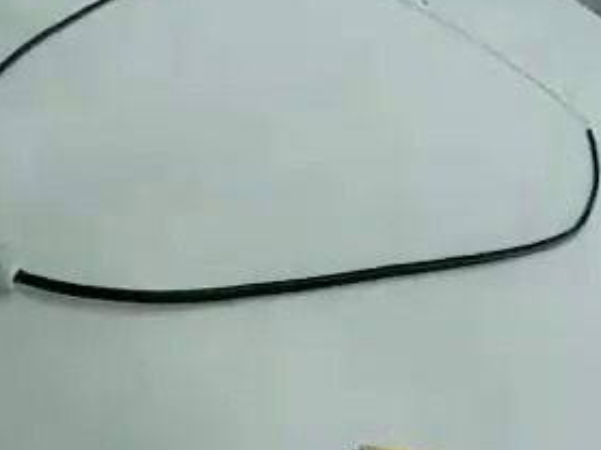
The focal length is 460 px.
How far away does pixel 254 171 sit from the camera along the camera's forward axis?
0.273m

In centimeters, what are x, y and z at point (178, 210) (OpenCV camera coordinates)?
(-6.7, -0.8, 24.5)

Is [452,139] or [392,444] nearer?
[392,444]

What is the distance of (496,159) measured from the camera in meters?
0.337

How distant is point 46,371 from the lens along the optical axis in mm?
176

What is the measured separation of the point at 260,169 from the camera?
0.903ft

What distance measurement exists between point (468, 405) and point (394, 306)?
0.221ft

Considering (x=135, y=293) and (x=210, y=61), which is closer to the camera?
(x=135, y=293)

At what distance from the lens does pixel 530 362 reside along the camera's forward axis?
0.237 meters

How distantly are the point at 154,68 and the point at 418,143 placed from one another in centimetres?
20.3

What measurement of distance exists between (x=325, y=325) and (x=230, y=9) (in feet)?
1.022

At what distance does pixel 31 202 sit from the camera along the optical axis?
0.746ft

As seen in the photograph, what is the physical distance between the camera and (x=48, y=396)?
0.169 metres

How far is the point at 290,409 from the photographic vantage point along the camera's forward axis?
0.194m

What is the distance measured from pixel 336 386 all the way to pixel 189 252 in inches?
3.98

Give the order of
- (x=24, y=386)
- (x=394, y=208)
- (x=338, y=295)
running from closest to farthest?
(x=24, y=386), (x=338, y=295), (x=394, y=208)

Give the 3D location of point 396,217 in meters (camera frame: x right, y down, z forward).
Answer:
(0.060, -0.005, 0.276)

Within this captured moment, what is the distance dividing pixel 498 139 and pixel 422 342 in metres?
0.207

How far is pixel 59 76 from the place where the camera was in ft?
0.977

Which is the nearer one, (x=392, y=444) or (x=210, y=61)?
(x=392, y=444)

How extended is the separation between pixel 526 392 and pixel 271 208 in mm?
183

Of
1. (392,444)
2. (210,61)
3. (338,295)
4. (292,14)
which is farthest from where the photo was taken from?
(292,14)

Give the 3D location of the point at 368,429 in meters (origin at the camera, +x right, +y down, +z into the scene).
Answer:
(0.036, 0.092, 0.196)
